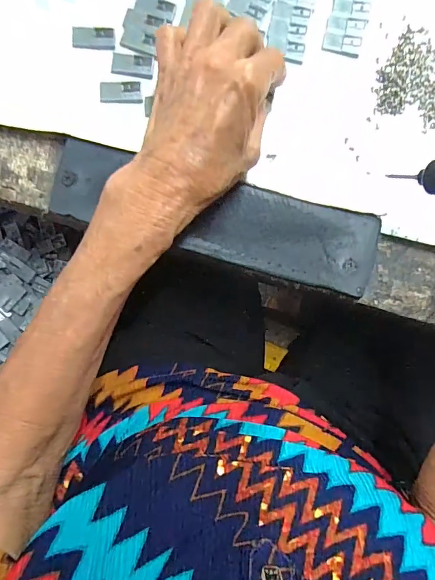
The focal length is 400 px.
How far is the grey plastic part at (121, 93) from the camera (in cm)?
26.6
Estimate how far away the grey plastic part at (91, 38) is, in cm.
26.7
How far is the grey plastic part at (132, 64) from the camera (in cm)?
26.9
